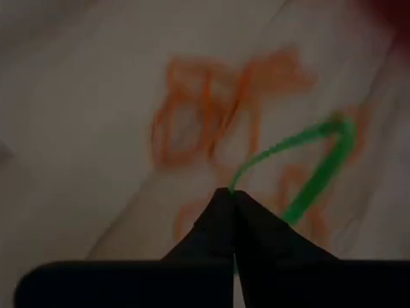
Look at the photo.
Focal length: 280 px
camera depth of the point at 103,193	177 mm
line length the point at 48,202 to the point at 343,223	236 mm
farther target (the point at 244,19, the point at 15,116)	The point at 244,19
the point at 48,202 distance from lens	165 mm
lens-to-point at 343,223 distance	246 mm
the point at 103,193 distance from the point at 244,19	202 mm
